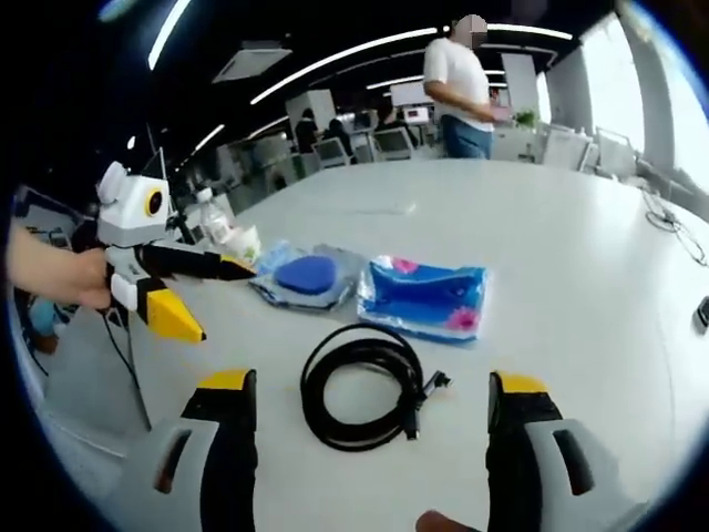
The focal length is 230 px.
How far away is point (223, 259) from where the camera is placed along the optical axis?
229mm

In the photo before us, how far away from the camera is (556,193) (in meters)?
0.441

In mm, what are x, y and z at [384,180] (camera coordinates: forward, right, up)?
(733, 58, 299)

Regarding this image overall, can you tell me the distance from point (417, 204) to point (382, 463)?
484 millimetres

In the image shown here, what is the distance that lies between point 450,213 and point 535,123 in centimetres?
323.4

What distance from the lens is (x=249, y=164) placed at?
428.6 centimetres

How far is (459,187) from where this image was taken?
1.801ft

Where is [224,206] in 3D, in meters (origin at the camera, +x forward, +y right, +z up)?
(1.895, -1.381, 0.617)

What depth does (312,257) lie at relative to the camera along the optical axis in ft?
1.214

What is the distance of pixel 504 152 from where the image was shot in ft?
7.663

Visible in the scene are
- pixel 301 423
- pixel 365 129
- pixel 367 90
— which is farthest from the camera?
pixel 367 90

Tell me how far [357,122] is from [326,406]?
13.828ft

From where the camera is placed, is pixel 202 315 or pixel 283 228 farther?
pixel 283 228

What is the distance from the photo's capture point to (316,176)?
109.5cm

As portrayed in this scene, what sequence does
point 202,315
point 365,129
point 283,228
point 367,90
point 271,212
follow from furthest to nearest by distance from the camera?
1. point 367,90
2. point 365,129
3. point 271,212
4. point 283,228
5. point 202,315

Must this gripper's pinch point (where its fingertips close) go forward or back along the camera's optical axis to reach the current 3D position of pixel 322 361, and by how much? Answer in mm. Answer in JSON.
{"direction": "forward", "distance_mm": 81}

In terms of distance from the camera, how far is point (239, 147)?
4070mm

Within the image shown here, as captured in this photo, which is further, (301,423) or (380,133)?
(380,133)

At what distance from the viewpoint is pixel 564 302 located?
199mm

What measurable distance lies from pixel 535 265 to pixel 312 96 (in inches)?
211.51

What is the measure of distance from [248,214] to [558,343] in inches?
37.88

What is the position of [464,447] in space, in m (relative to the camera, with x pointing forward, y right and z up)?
(0.125, 0.071, -0.130)

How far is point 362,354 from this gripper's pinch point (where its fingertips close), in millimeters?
85

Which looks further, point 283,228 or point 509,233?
point 283,228

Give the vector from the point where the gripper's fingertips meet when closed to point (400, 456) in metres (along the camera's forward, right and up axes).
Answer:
(0.004, 0.013, -0.081)

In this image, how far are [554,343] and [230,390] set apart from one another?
0.257 m

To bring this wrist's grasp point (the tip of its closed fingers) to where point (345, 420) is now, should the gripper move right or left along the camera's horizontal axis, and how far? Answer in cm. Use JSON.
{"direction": "left", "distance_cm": 3.0}
